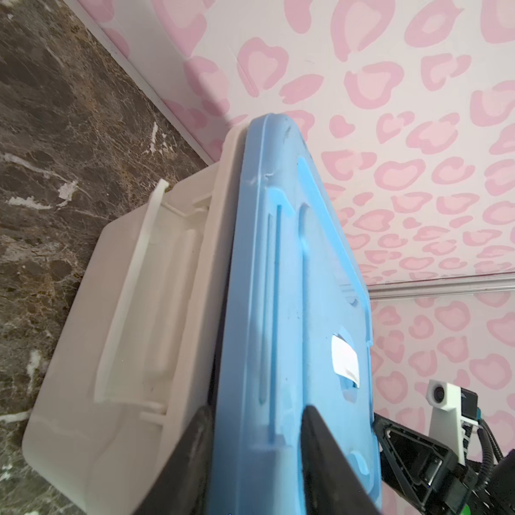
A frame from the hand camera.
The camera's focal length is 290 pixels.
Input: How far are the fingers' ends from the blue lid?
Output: Around 9.1 cm, I'd say.
